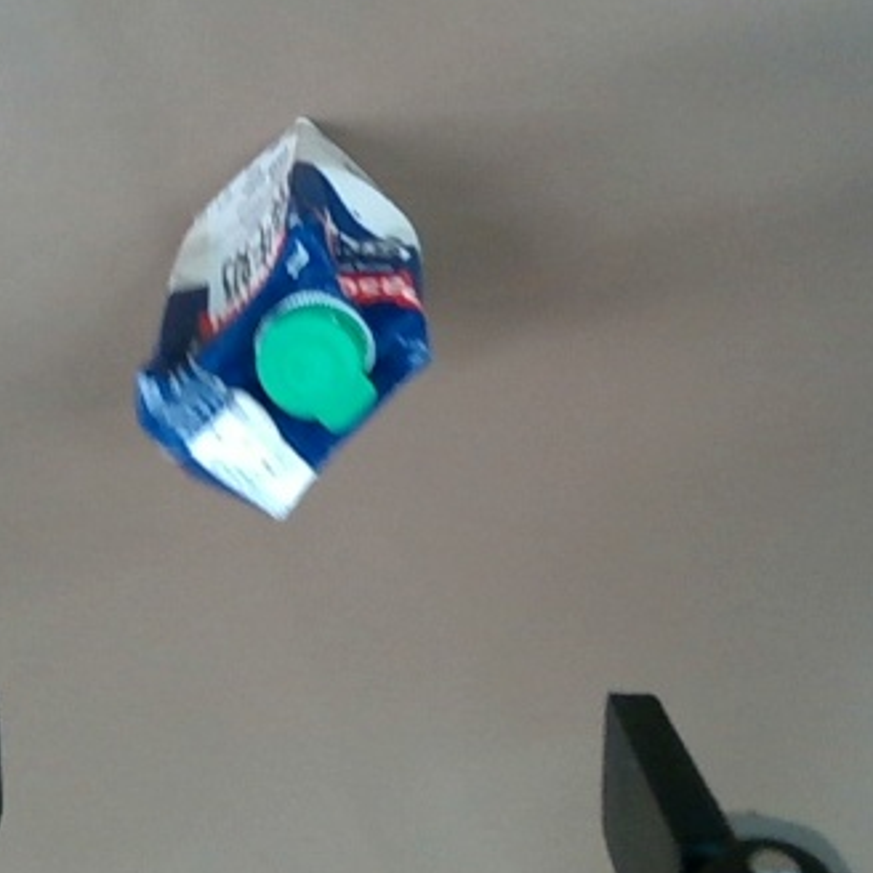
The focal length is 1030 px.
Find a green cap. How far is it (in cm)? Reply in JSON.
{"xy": [310, 342], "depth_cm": 29.0}
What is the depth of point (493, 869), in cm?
60.1
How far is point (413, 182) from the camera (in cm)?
46.9
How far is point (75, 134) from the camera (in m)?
0.459
